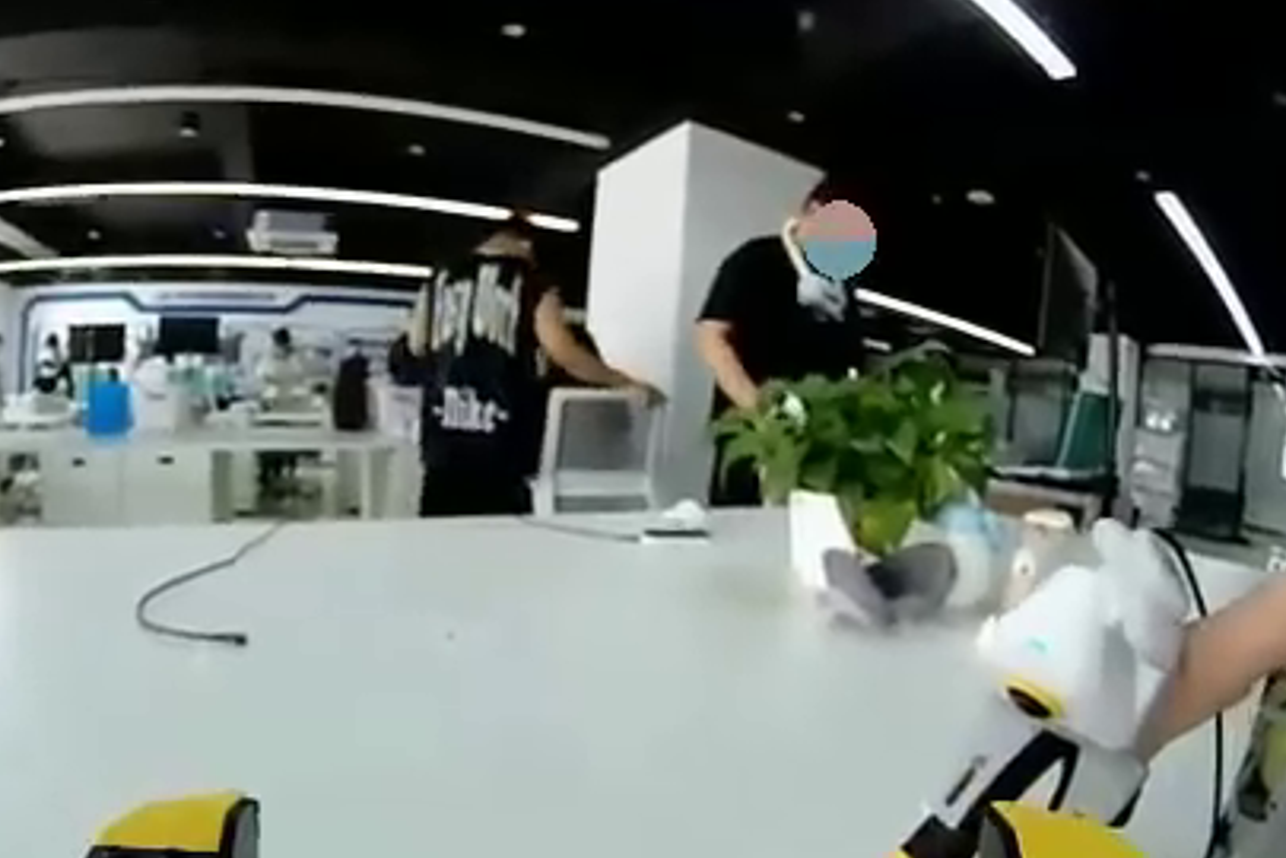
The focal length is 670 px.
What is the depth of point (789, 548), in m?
1.111
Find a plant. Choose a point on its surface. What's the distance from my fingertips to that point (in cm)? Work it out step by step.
Where the fingertips would meet: at (615, 737), depth ≈ 12.4 cm
Plant: at (897, 443), depth ≈ 73.2 cm
Forward = object depth - fingertip depth = 73.2 - 12.4 = 60.8 cm
Right of the fingertips ≈ 31.5 cm
Down from the fingertips ≈ -9.3 cm
Distance = √(forward² + right² + down²) = √(60.8² + 31.5² + (-9.3)²) = 69.1 cm
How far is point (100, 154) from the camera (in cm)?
307.7
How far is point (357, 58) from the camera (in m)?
2.759
